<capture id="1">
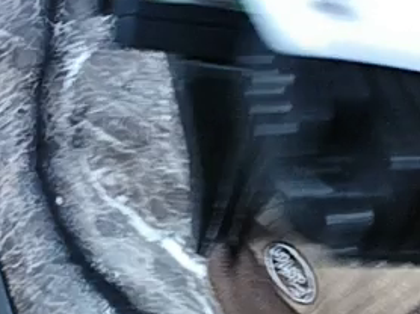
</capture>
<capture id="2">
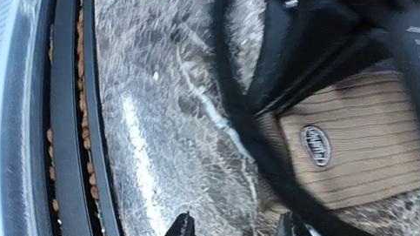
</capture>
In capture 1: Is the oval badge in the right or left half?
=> right
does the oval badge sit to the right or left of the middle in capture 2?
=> right
